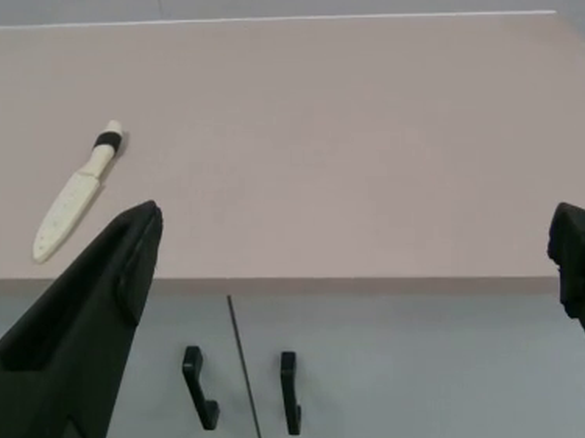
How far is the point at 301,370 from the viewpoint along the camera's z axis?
0.43 metres

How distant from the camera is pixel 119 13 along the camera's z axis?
2.784 ft

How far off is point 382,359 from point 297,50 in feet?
1.45

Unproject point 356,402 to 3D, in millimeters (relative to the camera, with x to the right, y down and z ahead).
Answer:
(58, 168, 457)

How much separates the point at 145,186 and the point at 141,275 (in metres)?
0.36

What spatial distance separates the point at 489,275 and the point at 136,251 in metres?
0.30

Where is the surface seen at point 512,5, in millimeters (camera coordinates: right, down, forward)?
(352, -343, 801)

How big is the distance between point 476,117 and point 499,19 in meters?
0.32

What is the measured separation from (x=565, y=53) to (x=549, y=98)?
14.3cm

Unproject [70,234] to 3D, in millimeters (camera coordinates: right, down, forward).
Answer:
(-174, 13, 410)

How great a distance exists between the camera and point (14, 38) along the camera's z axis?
80.7 centimetres

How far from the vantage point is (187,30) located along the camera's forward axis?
77.7 centimetres

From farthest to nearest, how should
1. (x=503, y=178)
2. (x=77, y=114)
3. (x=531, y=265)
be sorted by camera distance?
(x=77, y=114) > (x=503, y=178) > (x=531, y=265)

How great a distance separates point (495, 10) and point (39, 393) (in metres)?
0.90

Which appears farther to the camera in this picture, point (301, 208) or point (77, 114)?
point (77, 114)

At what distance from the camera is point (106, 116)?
0.57 metres

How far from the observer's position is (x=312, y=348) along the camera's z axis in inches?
16.10

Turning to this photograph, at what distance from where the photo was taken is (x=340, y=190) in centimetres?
43.6

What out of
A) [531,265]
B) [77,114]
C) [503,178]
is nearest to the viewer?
[531,265]

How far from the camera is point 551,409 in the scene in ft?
1.47

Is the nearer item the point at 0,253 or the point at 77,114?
the point at 0,253

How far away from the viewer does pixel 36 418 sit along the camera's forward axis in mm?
68
